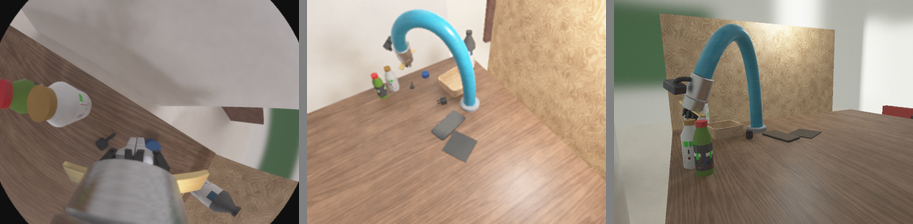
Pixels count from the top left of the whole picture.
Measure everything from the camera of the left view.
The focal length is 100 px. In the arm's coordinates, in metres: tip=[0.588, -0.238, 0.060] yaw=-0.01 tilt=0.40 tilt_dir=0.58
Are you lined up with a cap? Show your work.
Cap: at (152, 144)
Spot straight below the gripper: (126, 128)
Offset right in the picture ≈ 0.049 m
Offset up in the picture ≈ -0.033 m
Picture right, in the arm's axes = (cos(yaw), sin(yaw)) = (cos(-0.01), sin(-0.01)) = (1.000, -0.010)
Picture up, in the arm's axes = (-sin(yaw), cos(yaw)) = (0.010, 1.000)
Move = offset right · picture right + offset up · picture up = 0.049 · (1.000, -0.010) + (-0.033) · (0.010, 1.000) = (0.049, -0.033) m
Target = tip + move = (0.588, -0.238) + (0.049, -0.033) = (0.637, -0.271) m
Length of the move = √(0.049² + (-0.033)²) = 0.059 m
Lined up (within 0.02 m)? 0.059 ≥ 0.02, so no
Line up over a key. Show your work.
Key: at (104, 142)
Spot straight below the gripper: (126, 128)
Offset right in the picture ≈ -0.046 m
Offset up in the picture ≈ -0.028 m
Picture right, in the arm's axes = (cos(yaw), sin(yaw)) = (cos(-0.01), sin(-0.01)) = (1.000, -0.010)
Picture up, in the arm's axes = (-sin(yaw), cos(yaw)) = (0.010, 1.000)
Move = offset right · picture right + offset up · picture up = -0.046 · (1.000, -0.010) + (-0.028) · (0.010, 1.000) = (-0.046, -0.028) m
Target = tip + move = (0.588, -0.238) + (-0.046, -0.028) = (0.542, -0.266) m
Length of the move = √((-0.046)² + (-0.028)²) = 0.054 m
Lined up already (within 0.02 m)? 0.054 ≥ 0.02, so no
